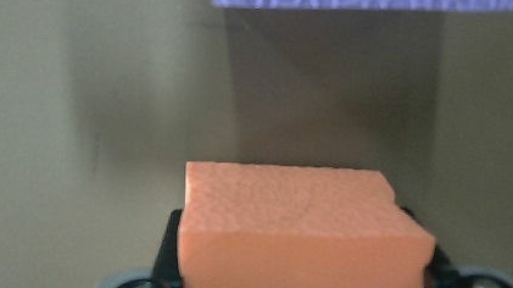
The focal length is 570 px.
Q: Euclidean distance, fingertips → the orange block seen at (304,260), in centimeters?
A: 4.1 cm
